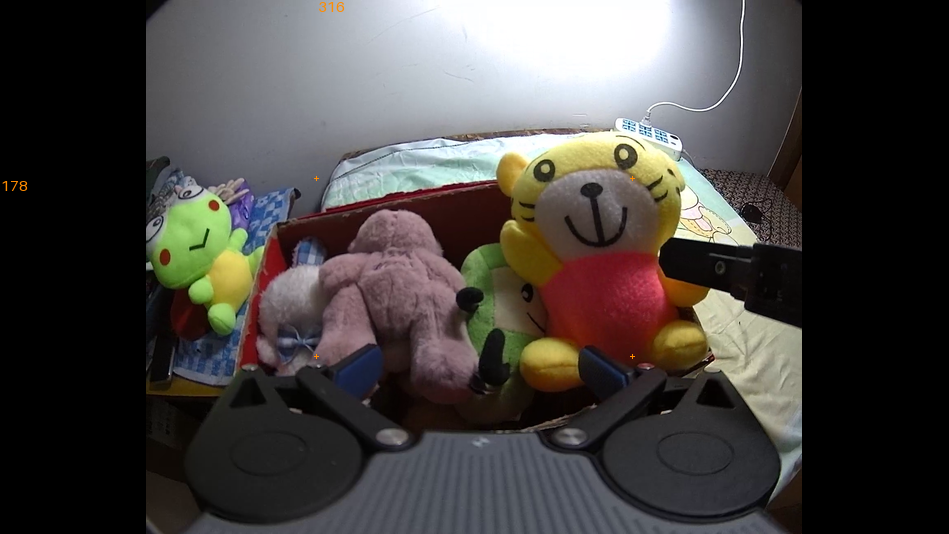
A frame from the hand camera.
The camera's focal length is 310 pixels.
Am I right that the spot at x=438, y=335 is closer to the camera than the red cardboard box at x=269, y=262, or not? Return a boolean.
true
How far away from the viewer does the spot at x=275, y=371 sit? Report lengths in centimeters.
~16.7 centimetres
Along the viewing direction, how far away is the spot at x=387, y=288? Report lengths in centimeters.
~17.4 centimetres
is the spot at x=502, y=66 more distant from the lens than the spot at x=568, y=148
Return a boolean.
true
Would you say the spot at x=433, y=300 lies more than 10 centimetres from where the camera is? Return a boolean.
true
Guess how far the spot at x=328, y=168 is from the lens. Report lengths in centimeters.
~58.2 centimetres
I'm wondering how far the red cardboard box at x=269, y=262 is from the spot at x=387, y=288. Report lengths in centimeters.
~11.8 centimetres
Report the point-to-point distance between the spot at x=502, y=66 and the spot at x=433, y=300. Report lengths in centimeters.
~55.1 centimetres
